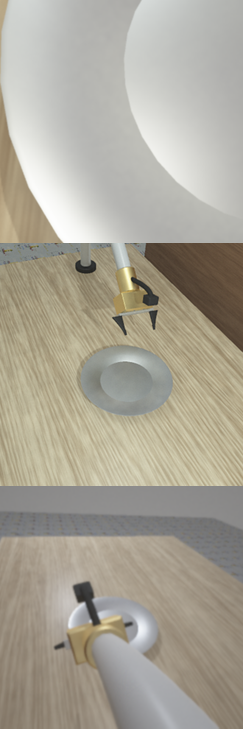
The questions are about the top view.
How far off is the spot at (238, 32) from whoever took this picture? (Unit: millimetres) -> Close to 216 mm.
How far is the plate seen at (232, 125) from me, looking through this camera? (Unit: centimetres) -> Estimated at 20.2 cm.
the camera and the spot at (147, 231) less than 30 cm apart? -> Yes.
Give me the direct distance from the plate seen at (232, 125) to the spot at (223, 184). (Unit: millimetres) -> roughly 30 mm
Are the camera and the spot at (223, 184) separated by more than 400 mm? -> No.
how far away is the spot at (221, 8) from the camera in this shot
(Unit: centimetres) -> The camera is 21.8 cm from the spot at (221, 8).
